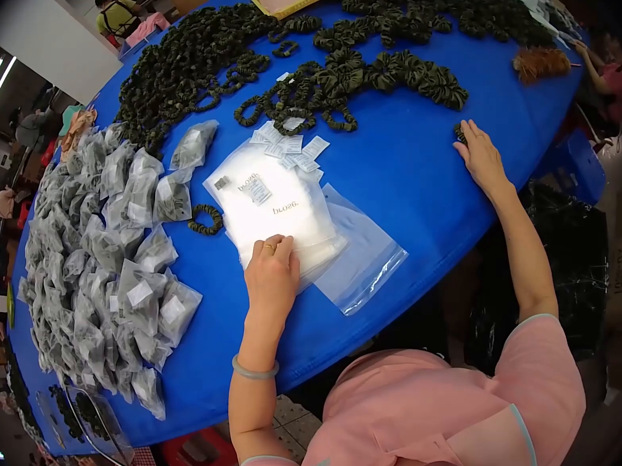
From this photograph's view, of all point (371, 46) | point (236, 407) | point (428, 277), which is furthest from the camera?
point (371, 46)

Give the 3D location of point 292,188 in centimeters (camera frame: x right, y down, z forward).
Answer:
(-3.2, -7.7, 41.5)

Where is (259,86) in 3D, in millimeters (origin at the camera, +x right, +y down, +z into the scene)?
(-120, -352, 500)

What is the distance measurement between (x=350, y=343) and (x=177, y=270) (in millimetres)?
350

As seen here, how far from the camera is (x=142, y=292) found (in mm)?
348

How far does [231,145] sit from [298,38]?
0.39m

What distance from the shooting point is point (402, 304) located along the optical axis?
0.36m

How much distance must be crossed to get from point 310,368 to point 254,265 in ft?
0.65

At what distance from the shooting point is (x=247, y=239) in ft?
1.34

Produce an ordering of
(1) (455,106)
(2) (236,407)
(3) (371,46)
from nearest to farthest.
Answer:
1. (2) (236,407)
2. (1) (455,106)
3. (3) (371,46)

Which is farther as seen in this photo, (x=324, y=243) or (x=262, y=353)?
(x=324, y=243)

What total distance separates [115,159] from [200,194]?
293 mm

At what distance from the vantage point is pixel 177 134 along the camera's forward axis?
20.45 inches

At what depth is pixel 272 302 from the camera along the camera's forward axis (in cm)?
30.9

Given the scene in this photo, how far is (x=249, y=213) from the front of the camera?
42.2 cm

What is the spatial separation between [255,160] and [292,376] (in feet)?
1.31

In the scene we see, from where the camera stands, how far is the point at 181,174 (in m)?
0.44

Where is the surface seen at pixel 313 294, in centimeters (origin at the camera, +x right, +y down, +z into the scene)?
(0.4, 9.7, 37.9)

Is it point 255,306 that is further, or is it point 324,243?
point 324,243

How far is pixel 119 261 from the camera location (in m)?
0.39

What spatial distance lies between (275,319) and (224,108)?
477mm

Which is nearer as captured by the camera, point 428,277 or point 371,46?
point 428,277

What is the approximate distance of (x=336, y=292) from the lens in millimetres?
373
